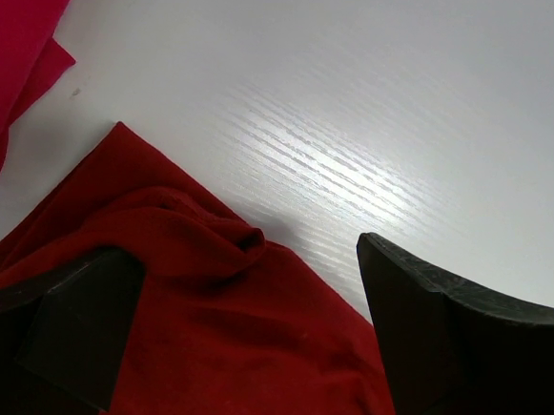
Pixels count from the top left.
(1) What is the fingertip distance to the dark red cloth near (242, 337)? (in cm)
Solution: It's 5.5 centimeters.
